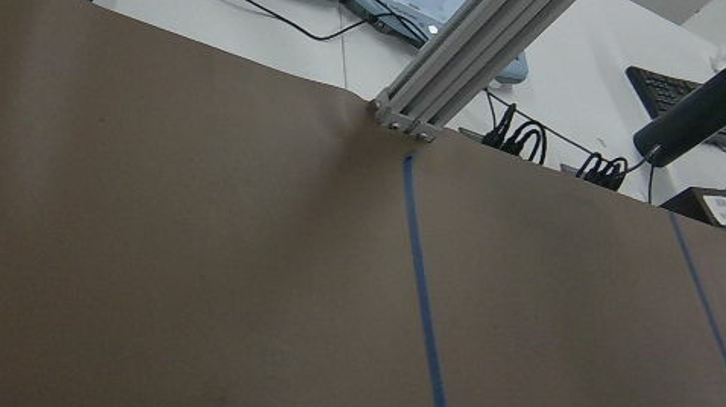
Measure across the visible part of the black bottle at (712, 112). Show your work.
Actual span ≈ 6.7 cm
Edge pixels: (696, 90), (723, 127)
Apparent span = √((723 - 696)² + (127 - 90)²) = 46 px
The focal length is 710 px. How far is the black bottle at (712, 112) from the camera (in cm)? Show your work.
Depth = focal length · actual span / apparent span = 710 · 6.7 / 46 = 103.4 cm
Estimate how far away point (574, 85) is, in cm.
115.3
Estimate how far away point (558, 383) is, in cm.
60.7
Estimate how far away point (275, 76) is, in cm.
64.3
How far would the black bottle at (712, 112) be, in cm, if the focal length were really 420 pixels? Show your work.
Depth = focal length · actual span / apparent span = 420 · 6.7 / 46 = 61.2 cm
